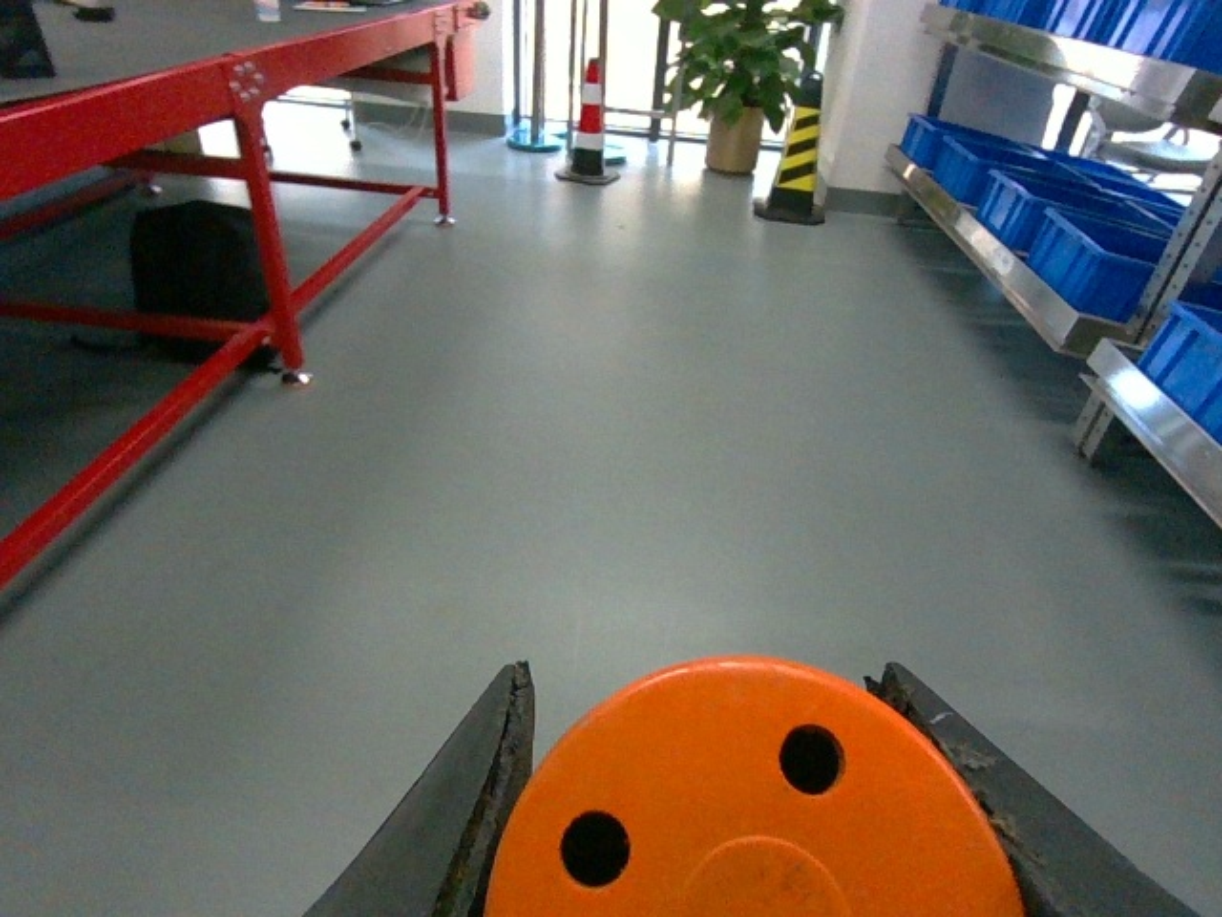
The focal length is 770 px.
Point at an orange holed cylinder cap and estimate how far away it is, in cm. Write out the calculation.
Pixel: (745, 788)
Edges: (527, 787), (967, 787)
Apparent span = 967 − 527 = 440 px
Actual span ≈ 4.0 cm
Distance = focal length × actual span / apparent span = 770 × 4.0 / 440 = 7.0 cm
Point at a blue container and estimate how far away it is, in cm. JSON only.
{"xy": [1096, 262], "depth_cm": 196.9}
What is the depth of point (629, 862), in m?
0.066
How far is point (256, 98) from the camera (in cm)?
169.8
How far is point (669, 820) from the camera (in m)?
0.066
